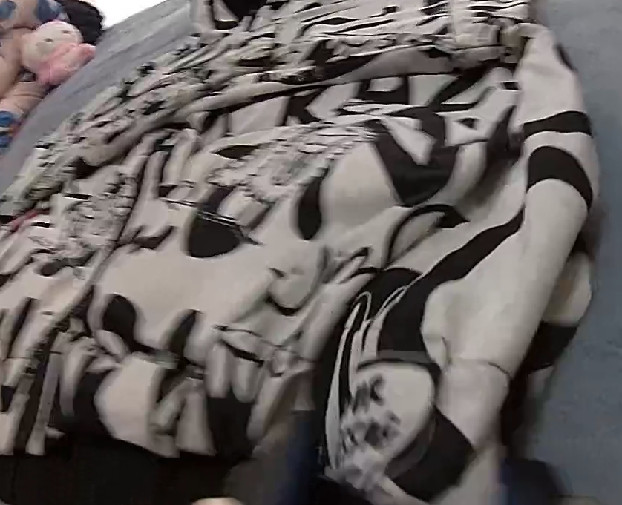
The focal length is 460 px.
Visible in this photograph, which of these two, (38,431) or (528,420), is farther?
(38,431)

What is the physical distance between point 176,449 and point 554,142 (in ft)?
0.505

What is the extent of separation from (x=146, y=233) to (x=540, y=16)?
1.149 feet

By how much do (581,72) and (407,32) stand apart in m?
0.146

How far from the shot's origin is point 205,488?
0.119m

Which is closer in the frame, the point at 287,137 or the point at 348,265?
the point at 348,265

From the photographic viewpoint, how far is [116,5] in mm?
1301

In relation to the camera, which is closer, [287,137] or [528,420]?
[528,420]

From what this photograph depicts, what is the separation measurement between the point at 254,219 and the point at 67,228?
18.5cm

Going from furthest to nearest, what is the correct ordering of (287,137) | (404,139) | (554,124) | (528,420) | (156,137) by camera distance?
(156,137) → (287,137) → (404,139) → (554,124) → (528,420)

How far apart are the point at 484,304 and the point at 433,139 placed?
101mm

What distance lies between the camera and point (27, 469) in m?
0.146

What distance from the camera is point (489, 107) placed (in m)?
0.211

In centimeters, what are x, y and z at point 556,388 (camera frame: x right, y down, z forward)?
(7.2, 4.0, 11.7)

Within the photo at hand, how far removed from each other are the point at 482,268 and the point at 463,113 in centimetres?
14.2

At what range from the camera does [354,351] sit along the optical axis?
11.0 centimetres

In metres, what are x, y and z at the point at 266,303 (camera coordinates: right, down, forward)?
(-0.014, 0.016, 0.143)

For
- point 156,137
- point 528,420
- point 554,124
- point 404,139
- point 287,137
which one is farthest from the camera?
point 156,137

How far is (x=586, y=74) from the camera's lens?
233 millimetres

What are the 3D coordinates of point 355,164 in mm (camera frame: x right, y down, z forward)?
(16, -34, 174)

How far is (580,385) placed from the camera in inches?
4.49

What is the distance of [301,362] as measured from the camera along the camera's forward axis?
0.393ft

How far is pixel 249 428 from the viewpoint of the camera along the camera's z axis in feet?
0.392
